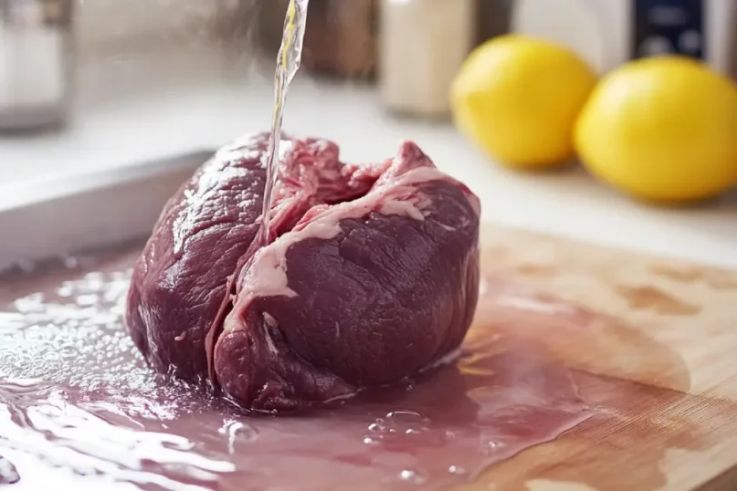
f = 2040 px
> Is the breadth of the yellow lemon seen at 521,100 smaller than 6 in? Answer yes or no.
yes
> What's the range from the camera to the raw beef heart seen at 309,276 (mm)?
I'd say 765 mm.
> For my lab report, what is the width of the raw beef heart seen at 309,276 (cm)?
Around 13.5 cm across.
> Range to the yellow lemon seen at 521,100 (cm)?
It's 105.6 cm away.
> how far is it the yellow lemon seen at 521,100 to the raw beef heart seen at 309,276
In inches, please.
Estimated: 12.8 in.
